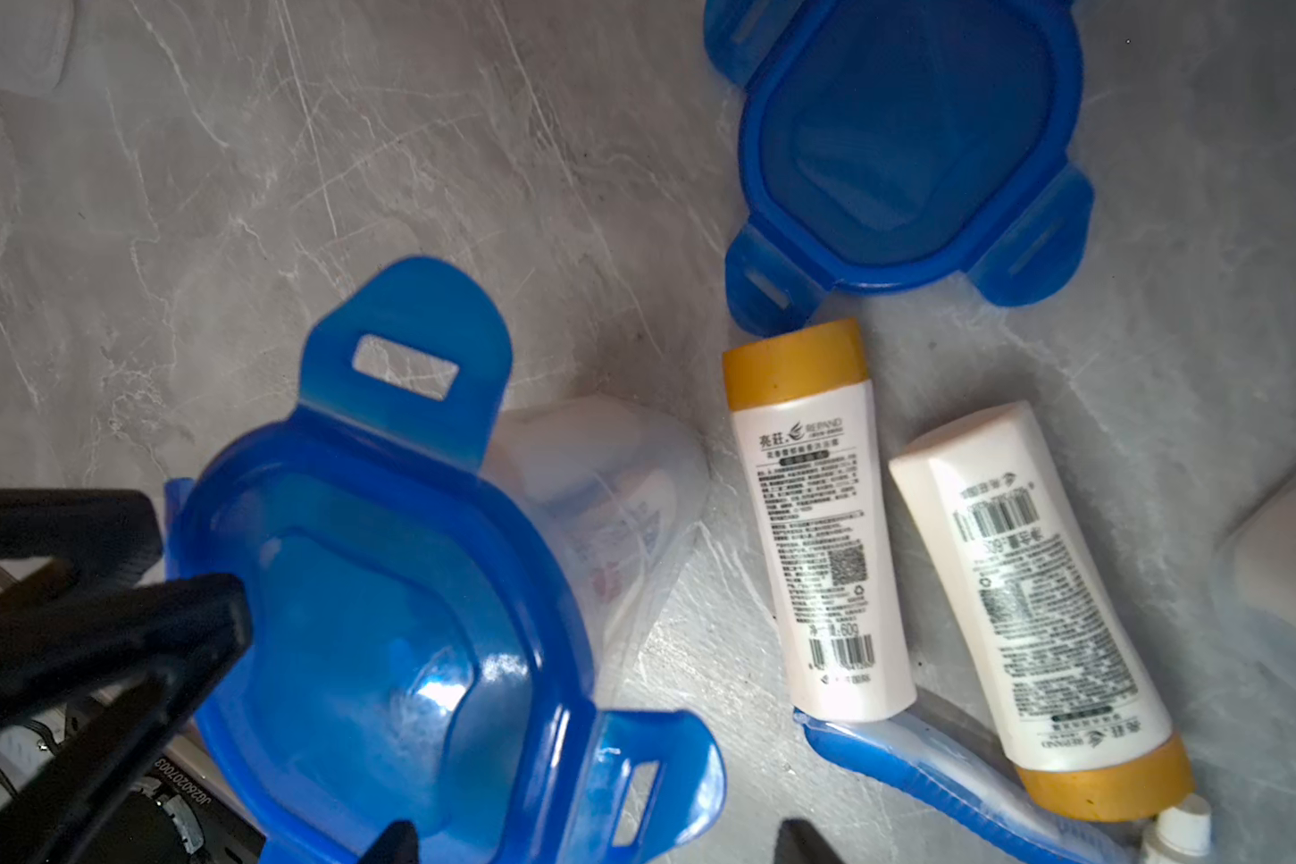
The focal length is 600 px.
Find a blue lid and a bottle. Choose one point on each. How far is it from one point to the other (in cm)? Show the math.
Blue lid: at (911, 179), depth ≈ 17.0 cm
Bottle: at (1090, 737), depth ≈ 17.4 cm
Offset in the image plane ≈ 15.9 cm
Depth offset = 17.4 - 17.0 = 0.4 cm
Total distance = sqrt(offset in the image plane^2 + depth offset^2) = sqrt(15.9^2 + 0.4^2) = 15.9 cm
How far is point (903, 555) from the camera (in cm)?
20.4
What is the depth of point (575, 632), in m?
0.087
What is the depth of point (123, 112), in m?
0.278
